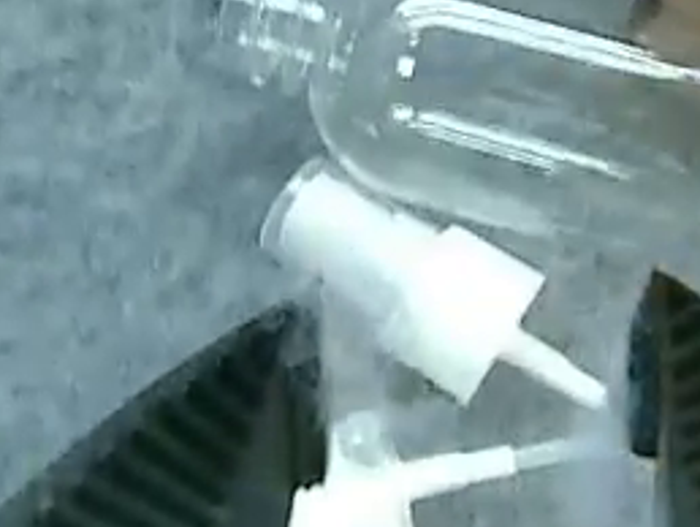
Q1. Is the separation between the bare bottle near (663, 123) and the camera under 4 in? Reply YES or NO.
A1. NO

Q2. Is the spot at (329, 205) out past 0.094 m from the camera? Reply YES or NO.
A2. YES

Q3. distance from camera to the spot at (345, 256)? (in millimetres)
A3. Estimated at 191 mm.

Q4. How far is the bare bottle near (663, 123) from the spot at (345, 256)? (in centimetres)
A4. Around 5.9 cm, point to point.

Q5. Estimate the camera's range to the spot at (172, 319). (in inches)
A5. Somewhere near 7.9 in.

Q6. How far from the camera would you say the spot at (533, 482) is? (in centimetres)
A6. Roughly 19.3 cm from the viewpoint.

